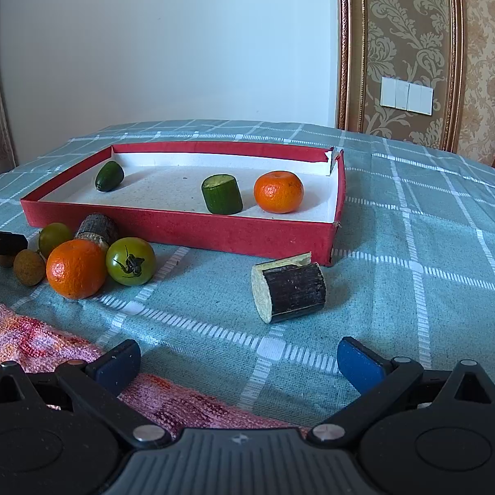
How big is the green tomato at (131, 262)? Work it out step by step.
Physical size ≈ 3.1 cm
Opposite edges: (131, 237), (131, 285)
Size in pixels = 285 − 237 = 48 px
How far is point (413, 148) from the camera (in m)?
0.506
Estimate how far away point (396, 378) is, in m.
0.076
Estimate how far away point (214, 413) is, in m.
0.114
